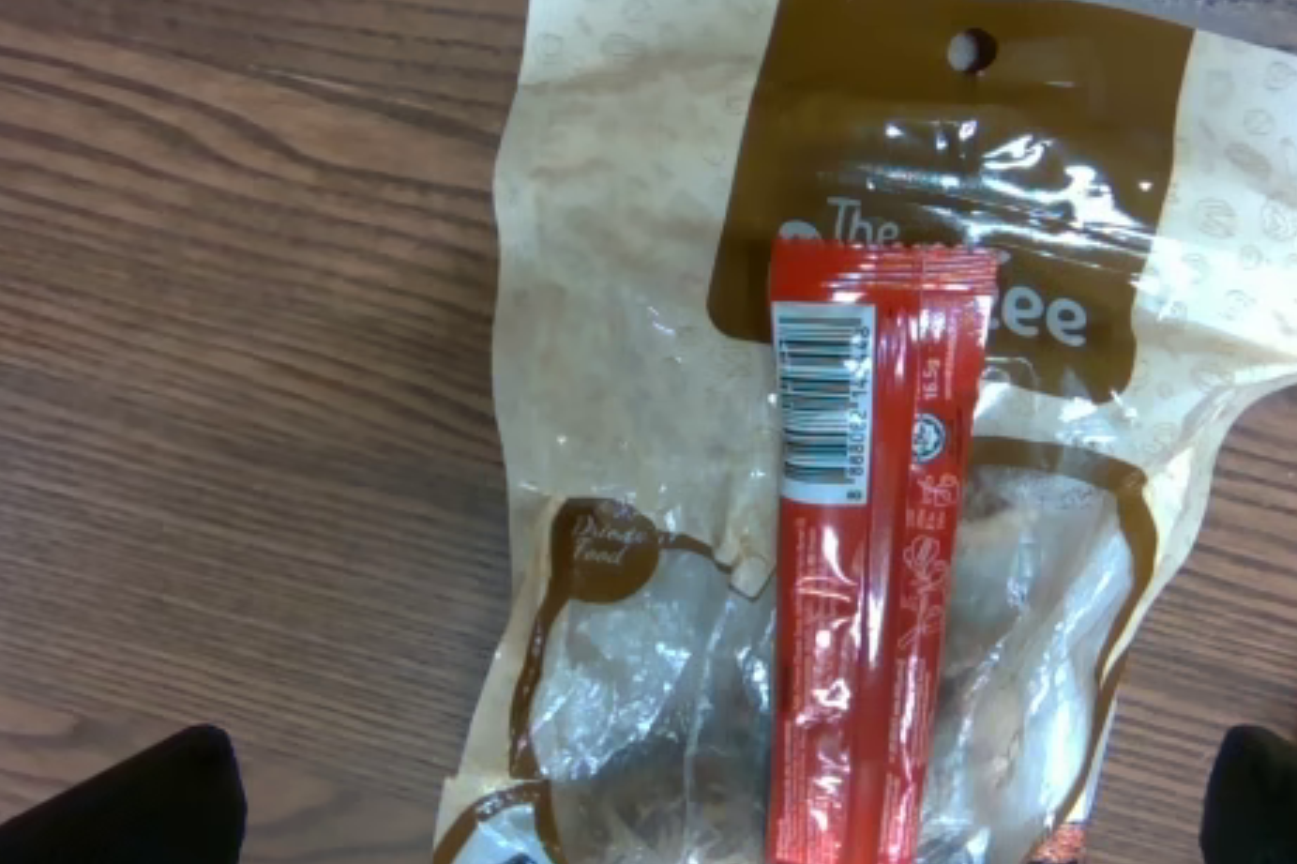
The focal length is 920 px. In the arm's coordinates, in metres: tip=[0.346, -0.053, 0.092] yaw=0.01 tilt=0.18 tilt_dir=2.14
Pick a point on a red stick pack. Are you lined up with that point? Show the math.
Red stick pack: pixel (859, 595)
Going straight down, the gripper lands at: (741, 526)
Error right in the picture ≈ 0.020 m
Error up in the picture ≈ -0.008 m
Picture right, in the arm's axes = (cos(yaw), sin(yaw)) = (cos(0.01), sin(0.01)) = (1.000, 0.010)
Picture up, in the arm's axes = (-sin(yaw), cos(yaw)) = (-0.010, 1.000)
Move = error right * picture right + error up * picture up = 0.020 * (1.000, 0.010) + (-0.008) * (-0.010, 1.000) = (0.020, -0.008) m
Target = tip + move = (0.346, -0.053) + (0.020, -0.008) = (0.366, -0.061) m
Length of the move = sqrt(0.020^2 + (-0.008)^2) = 0.022 m
Lined up (within 0.02 m)? 0.022 >= 0.02, so no
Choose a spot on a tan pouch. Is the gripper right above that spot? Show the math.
Tan pouch: pixel (651, 285)
Going straight down, the gripper lands at: (741, 526)
Error right in the picture ≈ -0.017 m
Error up in the picture ≈ 0.041 m
Picture right, in the arm's axes = (cos(yaw), sin(yaw)) = (cos(0.01), sin(0.01)) = (1.000, 0.010)
Picture up, in the arm's axes = (-sin(yaw), cos(yaw)) = (-0.010, 1.000)
Move = error right * picture right + error up * picture up = -0.017 * (1.000, 0.010) + 0.041 * (-0.010, 1.000) = (-0.017, 0.041) m
Target = tip + move = (0.346, -0.053) + (-0.017, 0.041) = (0.329, -0.012) m
Length of the move = sqrt((-0.017)^2 + 0.041^2) = 0.044 m
Lined up (within 0.02 m)? 0.044 >= 0.02, so no
